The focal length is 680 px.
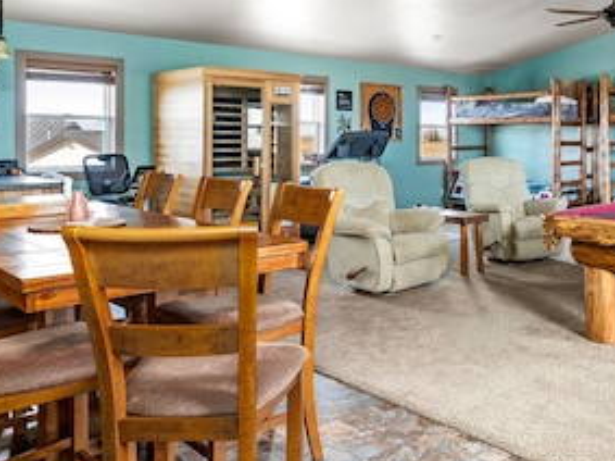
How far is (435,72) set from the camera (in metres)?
9.85

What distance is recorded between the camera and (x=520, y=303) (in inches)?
185

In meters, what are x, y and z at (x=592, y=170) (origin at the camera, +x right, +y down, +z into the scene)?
(3.83, -0.79, 8.66)

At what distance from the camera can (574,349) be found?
3.68 metres

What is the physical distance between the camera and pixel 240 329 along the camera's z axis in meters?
1.62

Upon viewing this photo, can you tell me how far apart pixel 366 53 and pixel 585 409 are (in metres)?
6.49

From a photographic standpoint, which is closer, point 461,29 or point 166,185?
point 166,185

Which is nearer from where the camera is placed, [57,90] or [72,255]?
[72,255]

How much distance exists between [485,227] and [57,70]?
4.29 metres

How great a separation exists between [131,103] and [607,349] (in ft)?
17.4

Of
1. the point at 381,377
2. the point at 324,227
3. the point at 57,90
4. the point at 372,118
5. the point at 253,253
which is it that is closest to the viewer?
the point at 253,253

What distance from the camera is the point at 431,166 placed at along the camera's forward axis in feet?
32.8

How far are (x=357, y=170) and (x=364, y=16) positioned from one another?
7.24ft

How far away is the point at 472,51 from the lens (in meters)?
8.87

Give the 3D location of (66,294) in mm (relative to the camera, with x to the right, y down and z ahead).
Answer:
(-637, 166, 2060)

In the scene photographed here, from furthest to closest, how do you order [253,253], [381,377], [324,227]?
[381,377]
[324,227]
[253,253]

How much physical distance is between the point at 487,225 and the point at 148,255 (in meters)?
5.14

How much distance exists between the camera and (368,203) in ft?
18.7

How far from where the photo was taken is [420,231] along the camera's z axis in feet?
18.5

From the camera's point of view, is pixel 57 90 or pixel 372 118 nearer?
pixel 57 90

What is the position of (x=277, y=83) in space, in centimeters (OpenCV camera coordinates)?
(-28, -153, 719)

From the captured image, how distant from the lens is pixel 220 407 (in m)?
1.77

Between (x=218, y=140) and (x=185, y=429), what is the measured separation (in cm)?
534
